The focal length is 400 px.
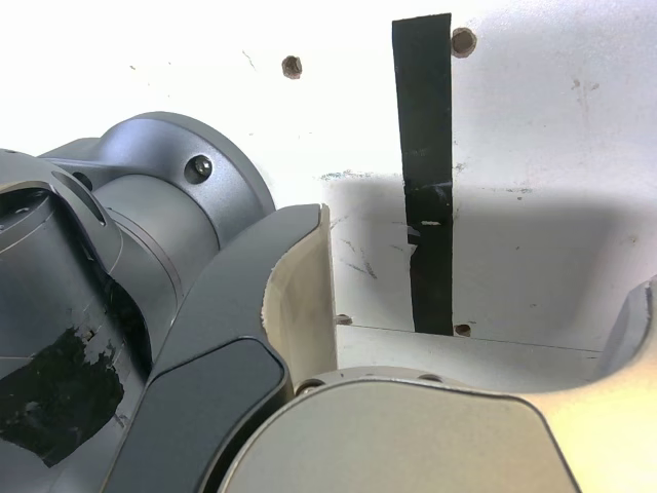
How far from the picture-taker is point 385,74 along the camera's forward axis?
0.15 m

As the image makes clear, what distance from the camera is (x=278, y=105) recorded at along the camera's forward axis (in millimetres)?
171

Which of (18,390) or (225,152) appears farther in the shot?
(225,152)

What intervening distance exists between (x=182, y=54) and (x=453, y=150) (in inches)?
4.80

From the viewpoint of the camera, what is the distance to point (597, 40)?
12.7 cm

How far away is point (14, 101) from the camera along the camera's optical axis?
0.708 ft

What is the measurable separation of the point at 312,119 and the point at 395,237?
0.217 feet

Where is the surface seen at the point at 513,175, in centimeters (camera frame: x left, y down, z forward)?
(-7.4, -2.8, 15.8)

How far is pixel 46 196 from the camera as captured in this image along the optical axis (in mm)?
118

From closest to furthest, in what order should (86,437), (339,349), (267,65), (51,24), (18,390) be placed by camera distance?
(18,390)
(86,437)
(267,65)
(51,24)
(339,349)

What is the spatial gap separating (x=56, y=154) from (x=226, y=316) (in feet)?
0.62

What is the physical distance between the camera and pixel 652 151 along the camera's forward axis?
13.9 cm

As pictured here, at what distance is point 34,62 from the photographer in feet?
0.65

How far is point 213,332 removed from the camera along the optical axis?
7.8 centimetres

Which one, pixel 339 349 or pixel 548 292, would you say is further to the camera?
pixel 339 349

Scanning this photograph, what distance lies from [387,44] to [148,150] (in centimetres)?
11.7

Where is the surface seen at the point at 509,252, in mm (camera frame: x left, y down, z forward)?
(-81, 2, 177)

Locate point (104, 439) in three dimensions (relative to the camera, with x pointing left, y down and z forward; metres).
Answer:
(0.079, 0.068, 0.141)

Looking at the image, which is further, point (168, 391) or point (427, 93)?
point (427, 93)

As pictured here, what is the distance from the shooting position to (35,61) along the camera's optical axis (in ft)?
0.65

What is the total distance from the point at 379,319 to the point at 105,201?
0.15 metres

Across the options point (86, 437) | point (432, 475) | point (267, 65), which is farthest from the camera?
point (267, 65)

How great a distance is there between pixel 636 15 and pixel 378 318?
164 millimetres
